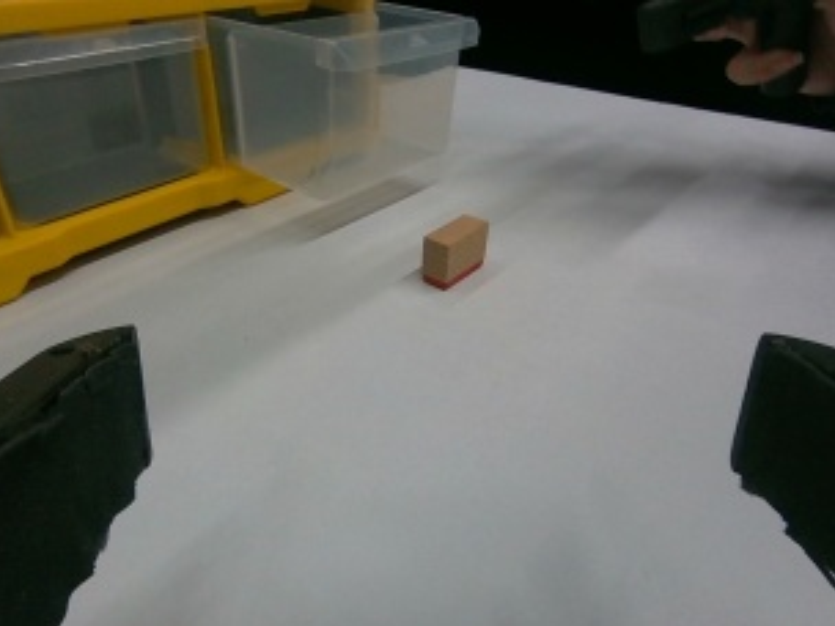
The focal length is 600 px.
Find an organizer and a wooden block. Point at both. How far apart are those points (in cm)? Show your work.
Organizer: at (26, 127), depth ≈ 26.6 cm
Wooden block: at (454, 242), depth ≈ 28.2 cm
Offset in the image plane ≈ 20.0 cm
Depth offset = 28.2 - 26.6 = 1.6 cm
Distance = √(offset in the image plane² + depth offset²) = √(20.0² + 1.6²) = 20.1 cm
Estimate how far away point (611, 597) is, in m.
0.162
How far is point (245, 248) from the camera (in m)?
0.327
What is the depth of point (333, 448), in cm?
20.6
